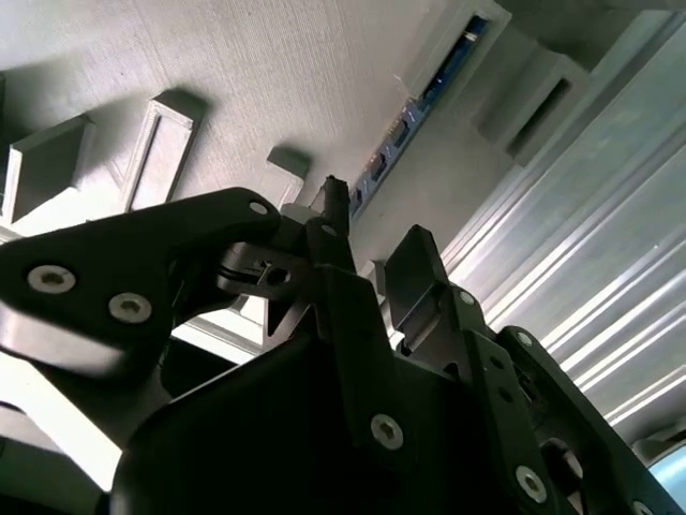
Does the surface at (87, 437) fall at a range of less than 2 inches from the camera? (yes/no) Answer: no
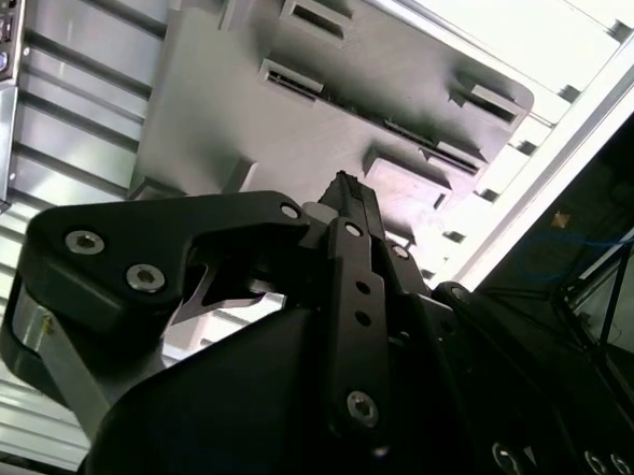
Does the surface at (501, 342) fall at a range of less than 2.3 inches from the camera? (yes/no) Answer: no
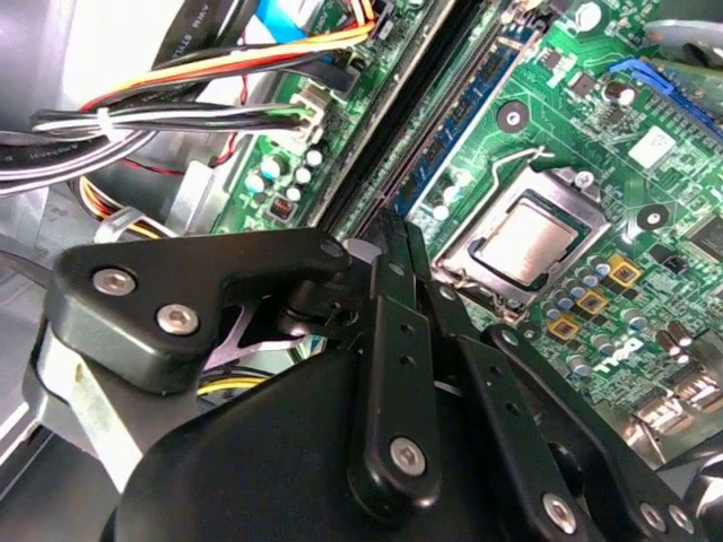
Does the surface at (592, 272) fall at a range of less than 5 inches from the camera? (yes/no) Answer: no
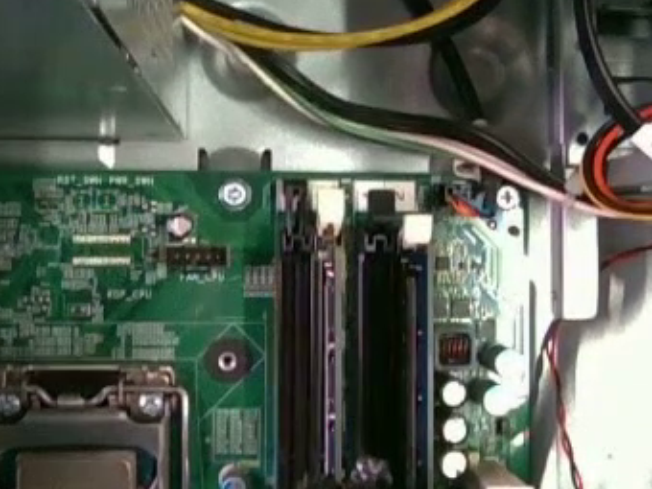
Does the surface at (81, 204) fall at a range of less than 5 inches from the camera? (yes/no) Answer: no
